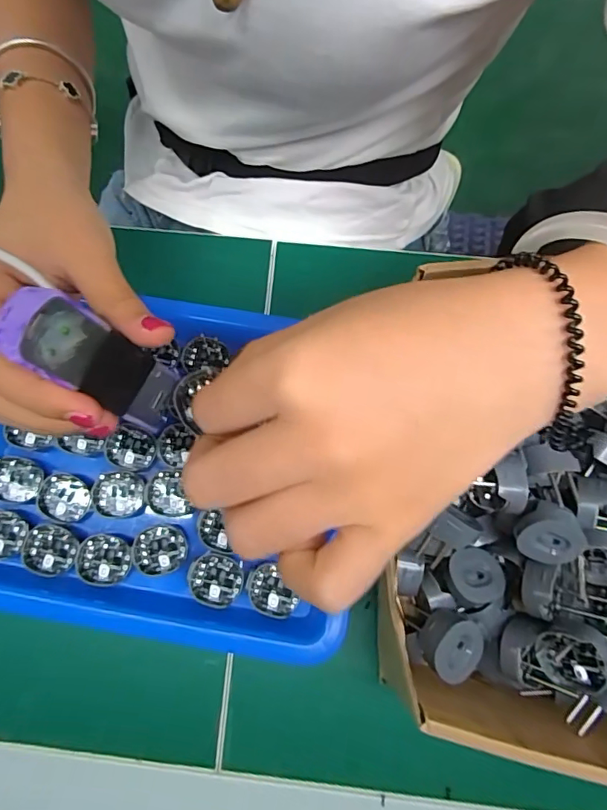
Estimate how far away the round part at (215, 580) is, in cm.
25.9
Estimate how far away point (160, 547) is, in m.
0.26
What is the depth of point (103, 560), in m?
0.26
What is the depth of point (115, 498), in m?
0.27
